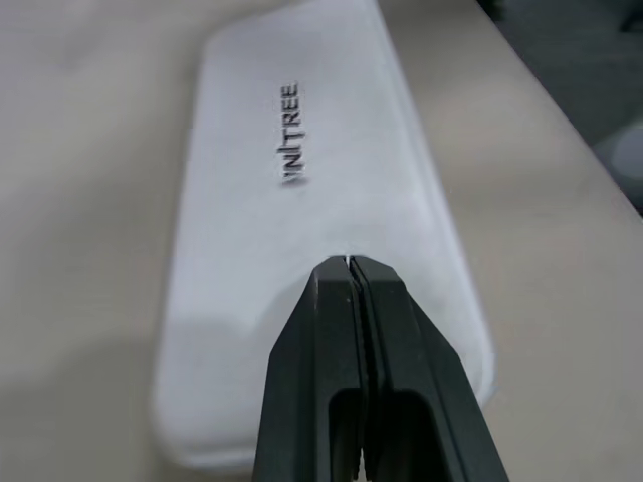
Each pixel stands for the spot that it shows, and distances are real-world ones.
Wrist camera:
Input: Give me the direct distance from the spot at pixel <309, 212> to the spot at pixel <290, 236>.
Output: About 0.9 cm
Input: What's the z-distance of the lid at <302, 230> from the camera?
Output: About 11.3 cm
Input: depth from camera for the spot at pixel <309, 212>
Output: About 11.5 cm
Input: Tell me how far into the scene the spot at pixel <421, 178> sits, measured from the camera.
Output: About 11.7 cm
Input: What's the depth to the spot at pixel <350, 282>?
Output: About 7.7 cm
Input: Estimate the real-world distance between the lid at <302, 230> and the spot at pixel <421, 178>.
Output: About 3.8 cm
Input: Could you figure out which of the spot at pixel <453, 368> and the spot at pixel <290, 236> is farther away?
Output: The spot at pixel <290, 236>
